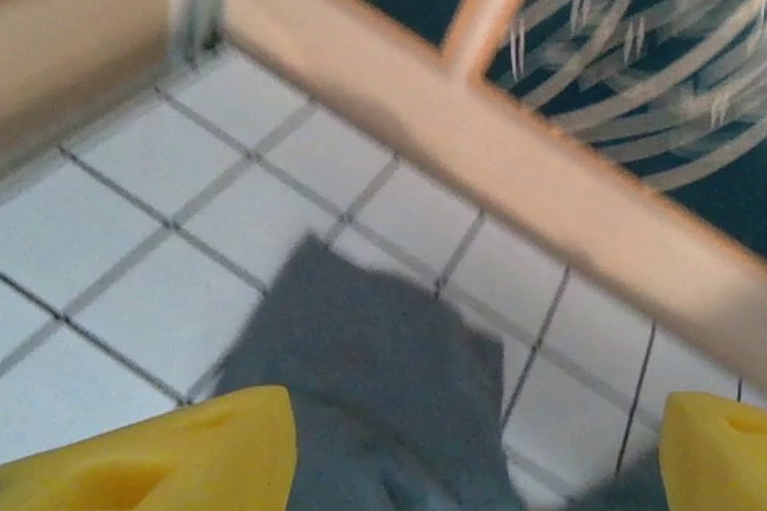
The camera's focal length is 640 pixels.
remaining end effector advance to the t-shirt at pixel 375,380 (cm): 30
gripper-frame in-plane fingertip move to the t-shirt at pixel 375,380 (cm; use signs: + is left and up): (7, -27)
